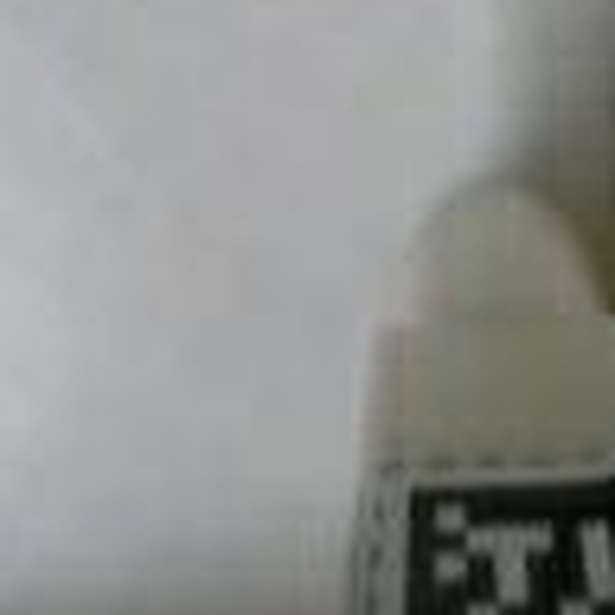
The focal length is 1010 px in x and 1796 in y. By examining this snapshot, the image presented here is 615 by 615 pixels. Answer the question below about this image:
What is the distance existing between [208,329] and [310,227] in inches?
0.66

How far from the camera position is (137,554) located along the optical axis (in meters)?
0.153

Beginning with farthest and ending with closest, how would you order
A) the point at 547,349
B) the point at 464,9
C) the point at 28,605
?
1. the point at 28,605
2. the point at 464,9
3. the point at 547,349

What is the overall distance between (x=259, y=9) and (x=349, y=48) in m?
0.012

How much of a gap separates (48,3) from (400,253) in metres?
0.049

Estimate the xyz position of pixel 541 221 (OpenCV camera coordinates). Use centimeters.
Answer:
(3.0, -0.7, 13.0)

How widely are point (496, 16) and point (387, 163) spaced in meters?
0.018

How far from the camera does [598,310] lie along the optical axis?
0.422 ft

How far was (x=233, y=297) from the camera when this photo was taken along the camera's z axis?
0.143 meters

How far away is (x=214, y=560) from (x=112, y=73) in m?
0.041

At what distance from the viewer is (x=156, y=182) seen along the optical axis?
0.464 feet

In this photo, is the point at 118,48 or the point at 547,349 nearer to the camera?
the point at 547,349

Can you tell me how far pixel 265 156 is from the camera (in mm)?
139

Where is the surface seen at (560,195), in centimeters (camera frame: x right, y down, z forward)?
(3.4, -0.9, 13.4)

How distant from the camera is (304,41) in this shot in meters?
0.135

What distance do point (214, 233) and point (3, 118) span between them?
0.092 ft

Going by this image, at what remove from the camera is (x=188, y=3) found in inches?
5.36

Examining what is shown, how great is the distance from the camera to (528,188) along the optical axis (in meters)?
0.135

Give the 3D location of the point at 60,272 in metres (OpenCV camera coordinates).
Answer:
(-0.033, -0.003, 0.146)

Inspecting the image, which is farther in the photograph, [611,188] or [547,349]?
[611,188]

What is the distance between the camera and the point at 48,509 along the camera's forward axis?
0.153 m

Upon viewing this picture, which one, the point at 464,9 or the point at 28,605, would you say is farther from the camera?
the point at 28,605

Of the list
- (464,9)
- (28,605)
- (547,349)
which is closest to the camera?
(547,349)
